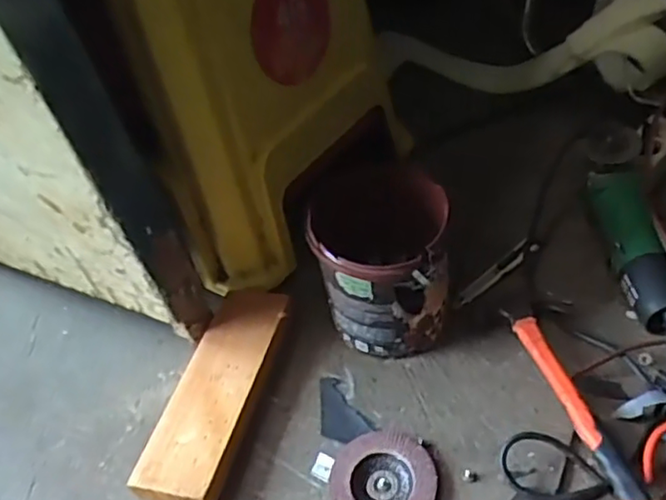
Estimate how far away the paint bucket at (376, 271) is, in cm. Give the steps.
Edges: (385, 162), (385, 358)
True size ~ 20.7 cm
Apparent size = 358 - 162 = 196 px
Focal length ~ 650 px
Distance = focal length * true size / apparent size = 650 * 20.7 / 196 = 68.6 cm
